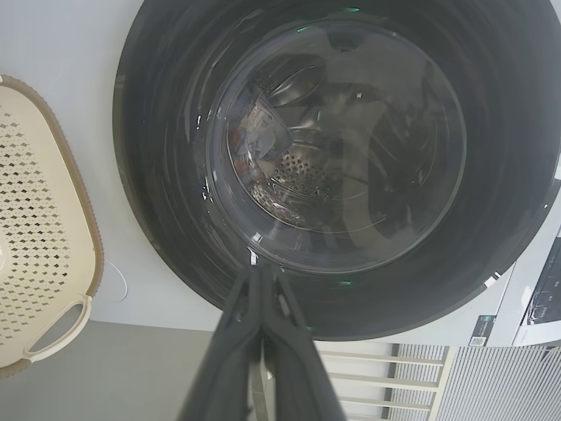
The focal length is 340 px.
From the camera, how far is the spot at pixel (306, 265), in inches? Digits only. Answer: 17.8
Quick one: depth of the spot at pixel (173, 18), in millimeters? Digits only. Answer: 309
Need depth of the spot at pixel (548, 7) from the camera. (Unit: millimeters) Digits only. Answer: 275
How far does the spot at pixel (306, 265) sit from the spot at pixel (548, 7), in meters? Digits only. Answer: 0.352
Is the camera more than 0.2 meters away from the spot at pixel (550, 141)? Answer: Yes.
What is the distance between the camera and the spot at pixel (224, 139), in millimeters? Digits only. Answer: 404
